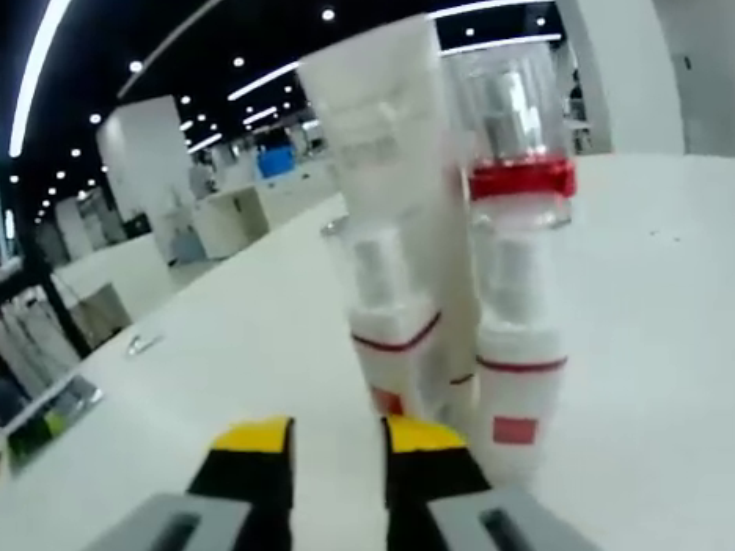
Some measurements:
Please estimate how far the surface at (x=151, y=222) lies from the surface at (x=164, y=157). approx. 92.2 centimetres
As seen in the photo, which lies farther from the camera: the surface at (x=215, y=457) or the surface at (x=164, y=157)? the surface at (x=164, y=157)
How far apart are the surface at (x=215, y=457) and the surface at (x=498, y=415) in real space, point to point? approx. 8.4 centimetres
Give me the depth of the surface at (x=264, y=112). approx. 482.9 centimetres
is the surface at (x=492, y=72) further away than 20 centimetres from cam no
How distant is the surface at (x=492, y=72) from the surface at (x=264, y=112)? approx. 571.4 centimetres
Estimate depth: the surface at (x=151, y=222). approx. 351.9 centimetres
